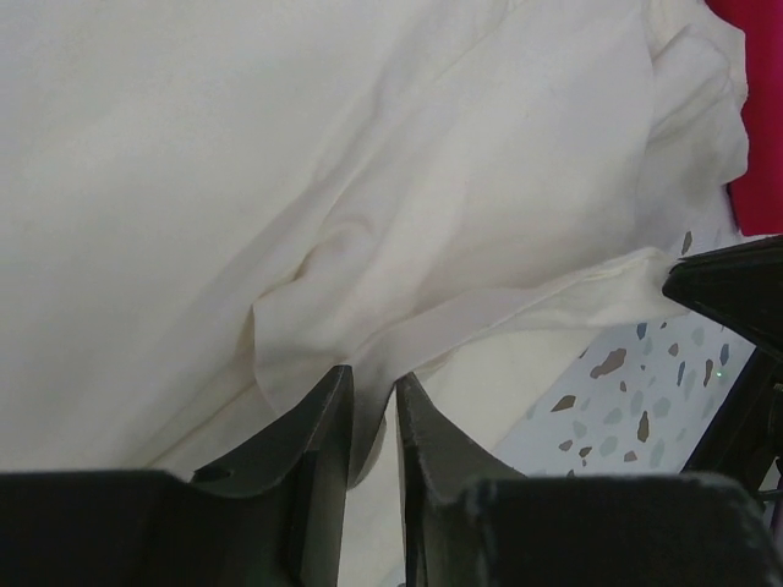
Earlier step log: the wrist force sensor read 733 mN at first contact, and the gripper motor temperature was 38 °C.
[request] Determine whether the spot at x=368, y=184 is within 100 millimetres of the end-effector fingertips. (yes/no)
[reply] Yes.
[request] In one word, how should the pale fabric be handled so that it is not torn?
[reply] Gently
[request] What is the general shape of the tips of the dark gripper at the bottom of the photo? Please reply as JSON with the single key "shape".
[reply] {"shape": "tapered"}
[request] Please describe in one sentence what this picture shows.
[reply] A dark gripper is positioned at a crumpled piece of cream-white fabric on a pale, speckled surface, with another dark object touching the fabric at the right and a red area in the upper right corner.
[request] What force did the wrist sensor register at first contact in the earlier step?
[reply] It registered 733 mN.
